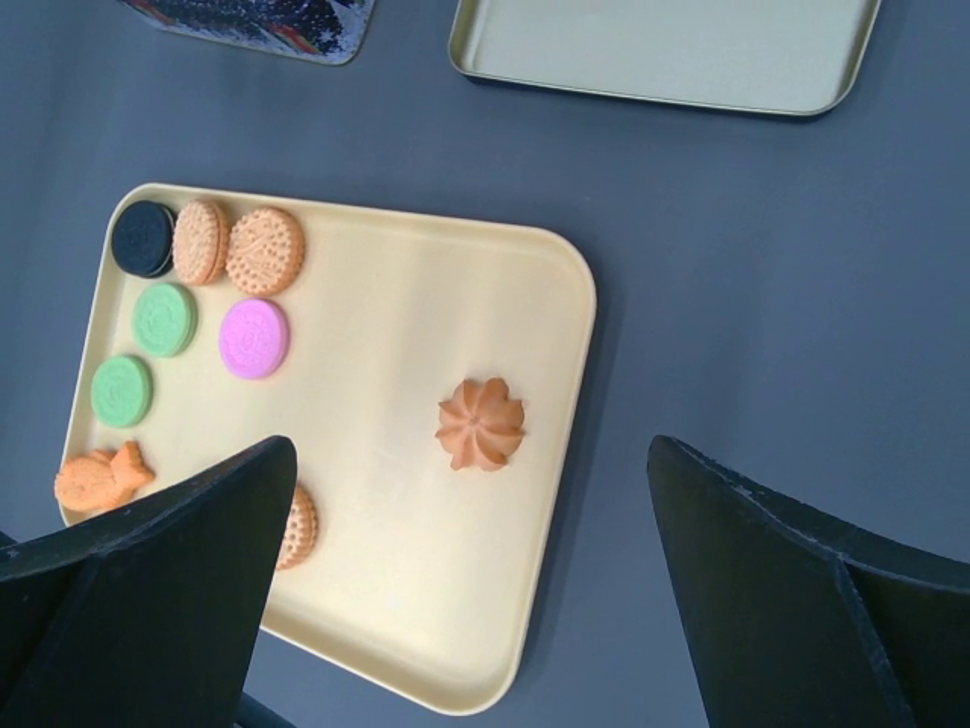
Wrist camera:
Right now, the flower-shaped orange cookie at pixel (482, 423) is 119 mm from the gripper tips.
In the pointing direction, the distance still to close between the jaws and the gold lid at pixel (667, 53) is 191 mm.
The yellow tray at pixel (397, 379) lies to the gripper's left.
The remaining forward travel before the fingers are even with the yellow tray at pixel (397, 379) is 105 mm.
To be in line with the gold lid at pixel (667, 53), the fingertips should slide 84 mm to the right.
